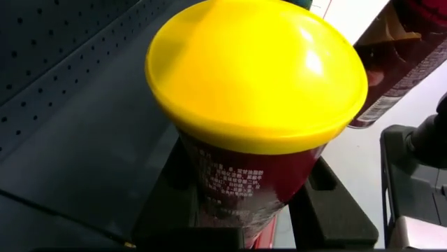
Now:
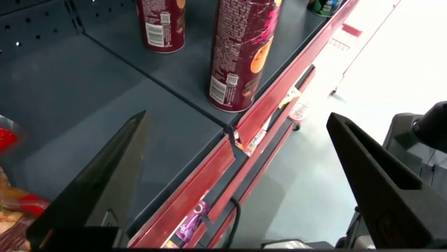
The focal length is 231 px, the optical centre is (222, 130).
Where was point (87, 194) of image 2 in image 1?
on the gripper
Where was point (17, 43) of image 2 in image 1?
out of view
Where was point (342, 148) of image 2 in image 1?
on the gripper
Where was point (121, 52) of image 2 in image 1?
[53, 202]
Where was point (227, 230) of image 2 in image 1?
out of view
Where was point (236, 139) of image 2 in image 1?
out of view
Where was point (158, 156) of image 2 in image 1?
out of view
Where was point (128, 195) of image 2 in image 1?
on the gripper
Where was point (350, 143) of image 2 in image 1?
on the gripper
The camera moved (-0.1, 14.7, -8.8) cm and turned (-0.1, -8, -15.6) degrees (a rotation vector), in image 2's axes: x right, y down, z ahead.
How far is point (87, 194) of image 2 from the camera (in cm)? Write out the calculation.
In image 1: it moves with the camera, so can't triangulate
Depth ≈ 7.6 cm
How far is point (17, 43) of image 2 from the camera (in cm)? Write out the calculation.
In image 1: out of view, so can't triangulate
Depth ≈ 31.0 cm
